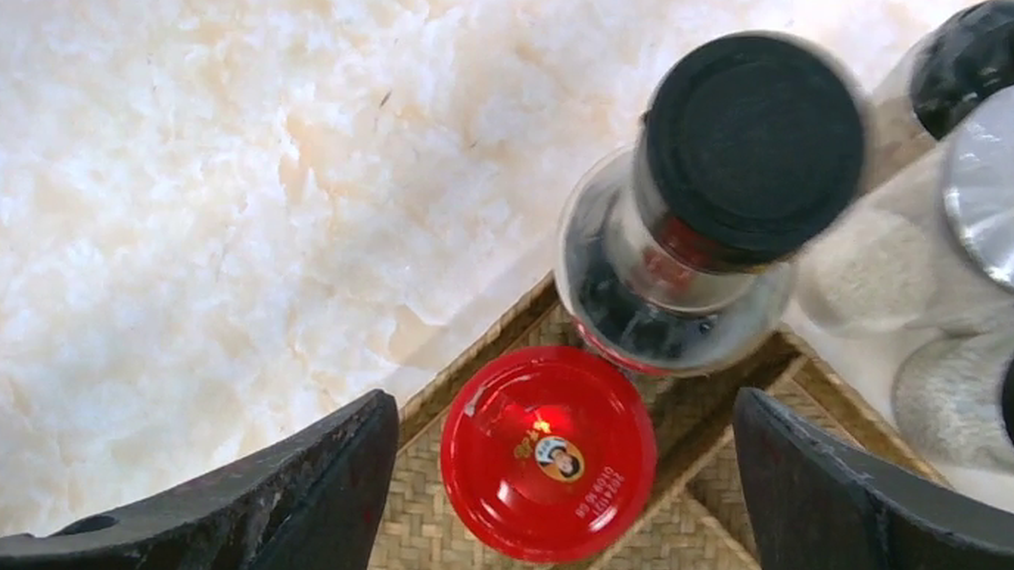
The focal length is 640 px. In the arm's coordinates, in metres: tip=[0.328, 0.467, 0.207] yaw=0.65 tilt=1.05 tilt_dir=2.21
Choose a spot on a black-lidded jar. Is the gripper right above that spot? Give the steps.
Black-lidded jar: pixel (693, 214)
Going straight down, the gripper lands at: (565, 409)
Gap right in the picture ≈ 0.017 m
Gap up in the picture ≈ 0.021 m
Picture right, in the arm's axes = (cos(yaw), sin(yaw)) = (cos(0.65), sin(0.65)) = (0.796, 0.605)
Picture up, in the arm's axes = (-sin(yaw), cos(yaw)) = (-0.605, 0.796)
Move = gap right * picture right + gap up * picture up = 0.017 * (0.796, 0.605) + 0.021 * (-0.605, 0.796) = (0.001, 0.027) m
Target = tip + move = (0.328, 0.467) + (0.001, 0.027) = (0.329, 0.494) m
Distance to move = sqrt(0.001^2 + 0.027^2) = 0.027 m
Lined up (within 0.02 m)? 0.027 >= 0.02, so no
